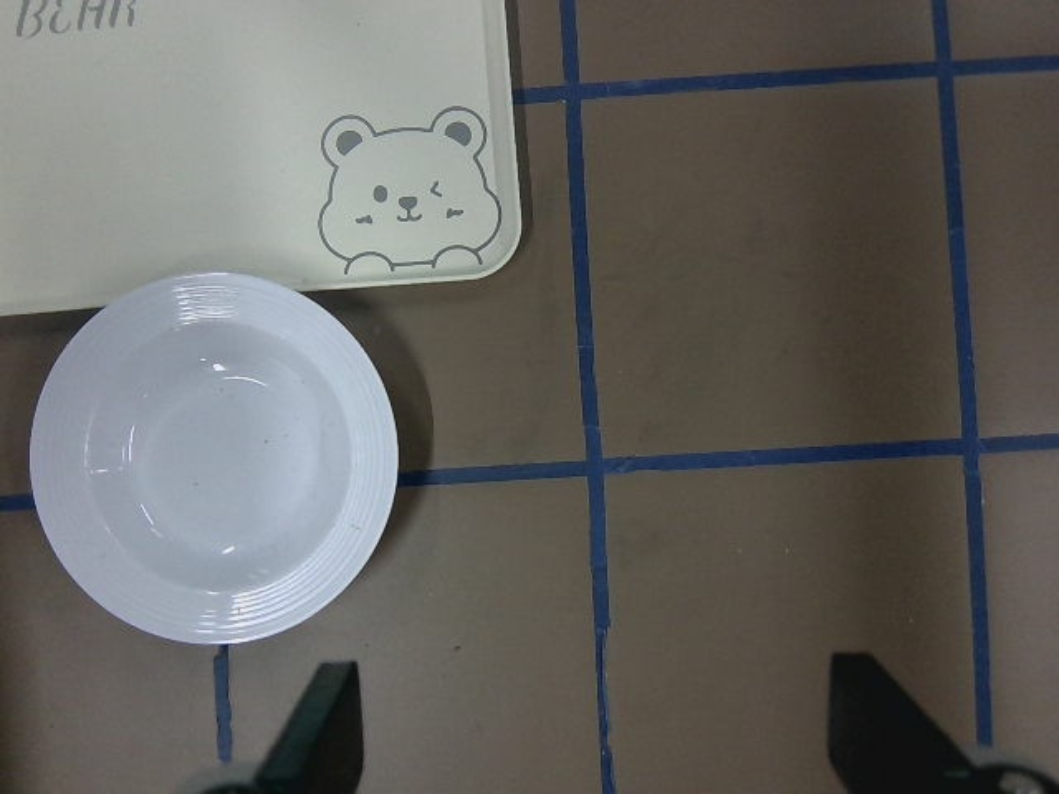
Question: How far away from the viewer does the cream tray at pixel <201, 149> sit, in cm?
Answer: Around 49.0 centimeters.

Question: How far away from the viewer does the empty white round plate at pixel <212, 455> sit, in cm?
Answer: Around 48.5 centimeters.

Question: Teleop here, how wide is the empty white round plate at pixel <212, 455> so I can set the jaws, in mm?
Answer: Around 221 millimeters.

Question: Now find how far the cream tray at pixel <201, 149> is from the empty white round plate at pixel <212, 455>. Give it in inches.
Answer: Around 7.7 inches.

